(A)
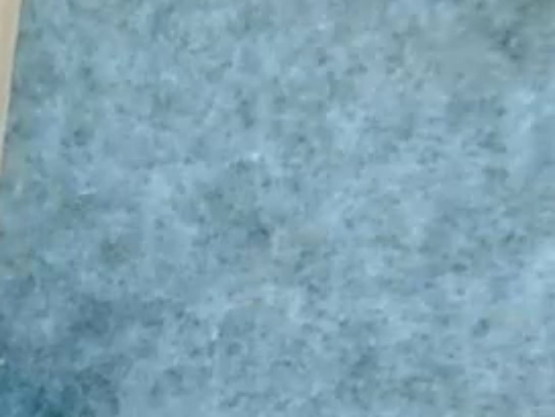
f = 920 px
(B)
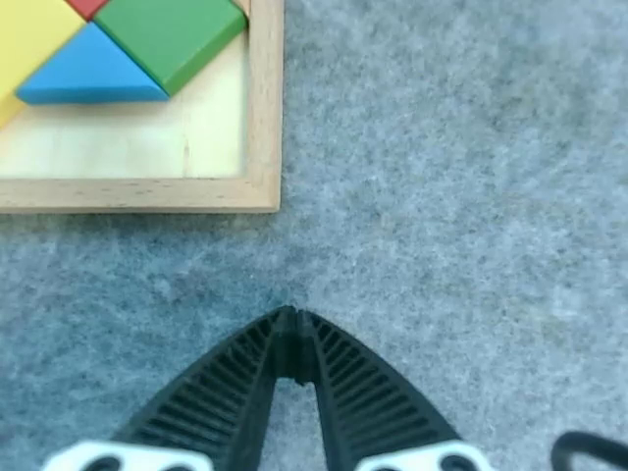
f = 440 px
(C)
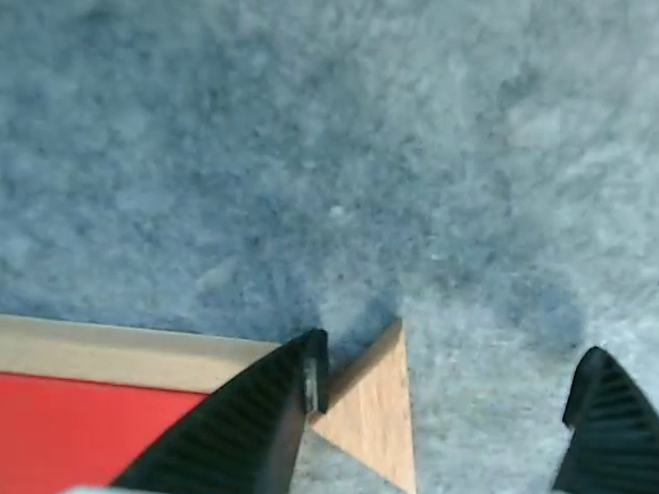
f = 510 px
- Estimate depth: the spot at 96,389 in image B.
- 13.5 cm
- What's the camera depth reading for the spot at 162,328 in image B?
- 13.7 cm
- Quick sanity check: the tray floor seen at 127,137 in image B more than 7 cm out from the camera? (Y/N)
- Y
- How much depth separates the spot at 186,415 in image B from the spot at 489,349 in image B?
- 4.9 cm
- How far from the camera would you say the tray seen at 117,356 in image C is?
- 11.4 cm
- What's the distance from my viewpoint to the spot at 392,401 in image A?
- 13.7 cm
